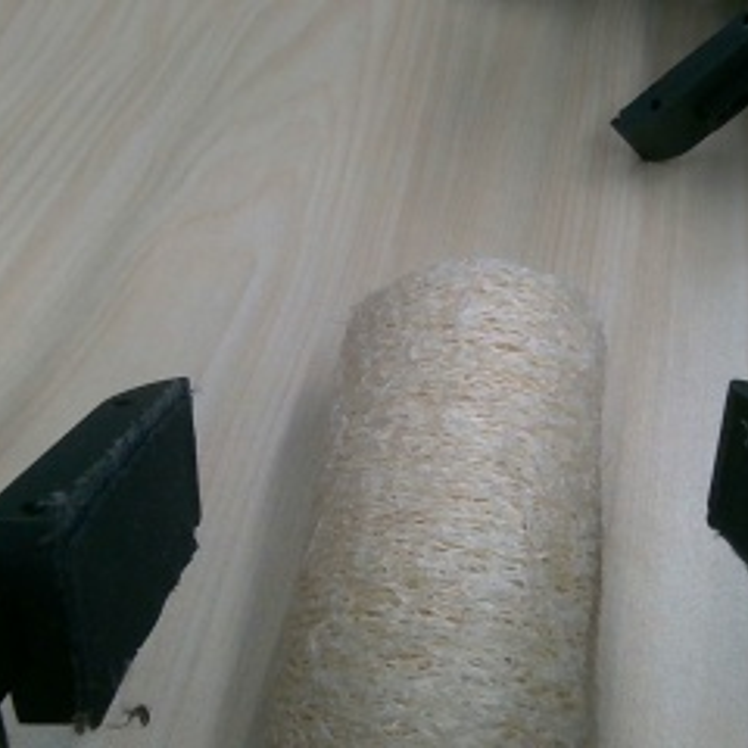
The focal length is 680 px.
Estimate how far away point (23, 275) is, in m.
0.169
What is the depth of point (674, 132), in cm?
18.0
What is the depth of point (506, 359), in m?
0.104
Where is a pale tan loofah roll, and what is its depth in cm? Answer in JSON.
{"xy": [437, 624], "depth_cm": 8.5}
